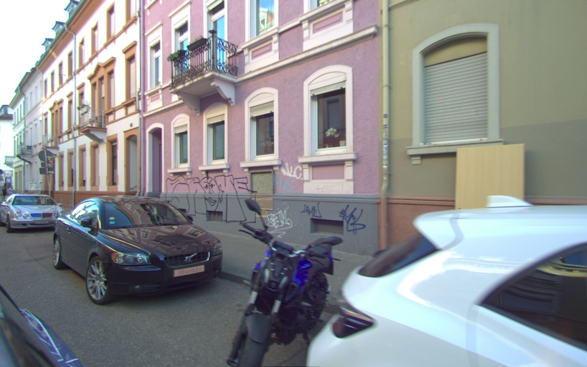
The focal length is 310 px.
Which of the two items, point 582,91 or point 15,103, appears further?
point 15,103

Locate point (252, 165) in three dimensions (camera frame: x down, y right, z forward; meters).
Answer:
(-0.44, -0.99, 8.17)

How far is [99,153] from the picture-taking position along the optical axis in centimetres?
1679

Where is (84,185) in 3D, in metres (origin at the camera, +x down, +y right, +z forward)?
(0.19, -12.64, 18.88)

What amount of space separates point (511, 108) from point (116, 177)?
15.8 m

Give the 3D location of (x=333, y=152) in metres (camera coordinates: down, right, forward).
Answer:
(-0.60, 0.93, 6.39)

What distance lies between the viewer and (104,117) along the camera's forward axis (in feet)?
53.2

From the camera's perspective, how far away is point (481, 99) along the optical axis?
488cm

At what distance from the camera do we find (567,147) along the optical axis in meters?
4.08

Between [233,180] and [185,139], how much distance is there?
3926mm

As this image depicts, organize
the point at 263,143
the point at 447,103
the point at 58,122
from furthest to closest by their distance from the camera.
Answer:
the point at 58,122 → the point at 263,143 → the point at 447,103

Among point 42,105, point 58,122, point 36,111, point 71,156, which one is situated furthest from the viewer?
point 36,111

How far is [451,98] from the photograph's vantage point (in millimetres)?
5178

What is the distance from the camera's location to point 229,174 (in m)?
9.01

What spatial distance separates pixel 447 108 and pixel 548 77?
135 cm

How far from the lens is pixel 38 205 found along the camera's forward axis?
460 inches

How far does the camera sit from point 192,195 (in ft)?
33.6

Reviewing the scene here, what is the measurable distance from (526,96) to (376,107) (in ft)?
7.59

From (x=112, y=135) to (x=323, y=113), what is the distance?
1264 cm

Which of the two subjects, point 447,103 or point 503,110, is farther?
point 447,103

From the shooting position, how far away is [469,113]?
16.5 feet

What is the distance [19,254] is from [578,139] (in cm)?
1082

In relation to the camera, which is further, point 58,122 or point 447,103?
point 58,122
